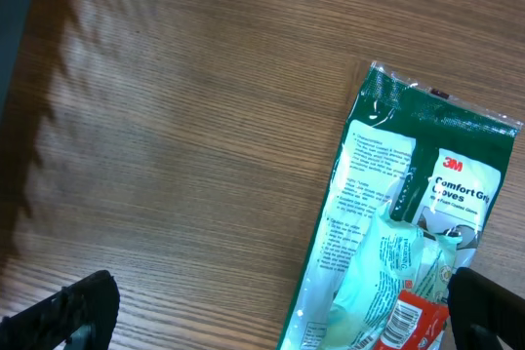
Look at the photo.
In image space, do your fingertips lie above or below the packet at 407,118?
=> below
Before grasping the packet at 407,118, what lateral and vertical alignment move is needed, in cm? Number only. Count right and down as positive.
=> (9.6, -0.5)
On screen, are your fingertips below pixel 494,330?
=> no
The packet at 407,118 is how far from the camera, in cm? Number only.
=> 24.4
